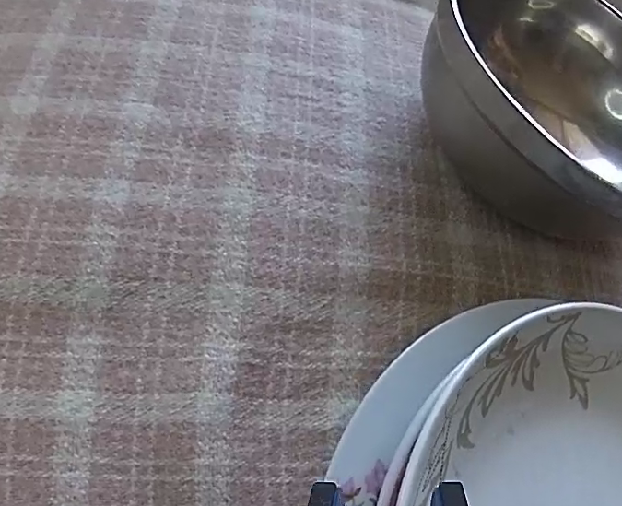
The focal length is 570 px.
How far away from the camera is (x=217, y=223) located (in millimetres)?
208

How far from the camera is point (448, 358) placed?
17.6 centimetres

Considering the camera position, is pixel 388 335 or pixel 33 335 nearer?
pixel 33 335

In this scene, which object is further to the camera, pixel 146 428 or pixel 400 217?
pixel 400 217

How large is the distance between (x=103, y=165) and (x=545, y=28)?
214mm

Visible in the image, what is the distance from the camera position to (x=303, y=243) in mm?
214

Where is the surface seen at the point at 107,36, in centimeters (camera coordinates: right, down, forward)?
(-9.5, -10.2, 23.8)

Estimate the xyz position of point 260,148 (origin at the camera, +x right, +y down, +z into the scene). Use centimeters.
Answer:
(-2.1, -4.3, 22.8)

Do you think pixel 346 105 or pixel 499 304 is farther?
pixel 346 105

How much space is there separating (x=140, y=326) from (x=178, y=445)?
1.65 inches

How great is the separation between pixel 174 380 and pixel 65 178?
0.288ft

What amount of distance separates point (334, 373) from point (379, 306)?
3.3 cm

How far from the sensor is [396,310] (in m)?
0.21

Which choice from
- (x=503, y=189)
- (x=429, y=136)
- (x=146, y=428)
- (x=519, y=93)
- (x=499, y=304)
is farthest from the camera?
(x=429, y=136)

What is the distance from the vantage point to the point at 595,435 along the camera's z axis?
0.18 m

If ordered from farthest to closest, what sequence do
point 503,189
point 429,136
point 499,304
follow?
point 429,136 → point 503,189 → point 499,304

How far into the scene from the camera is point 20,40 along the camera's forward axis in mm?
224

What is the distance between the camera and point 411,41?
0.973ft

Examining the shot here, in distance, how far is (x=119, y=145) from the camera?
0.21 metres

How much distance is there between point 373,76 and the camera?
10.64 inches

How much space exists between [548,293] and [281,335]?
0.12 meters

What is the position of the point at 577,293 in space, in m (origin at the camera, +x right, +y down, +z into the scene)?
(0.124, 0.016, 0.244)

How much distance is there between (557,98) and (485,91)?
8.8cm
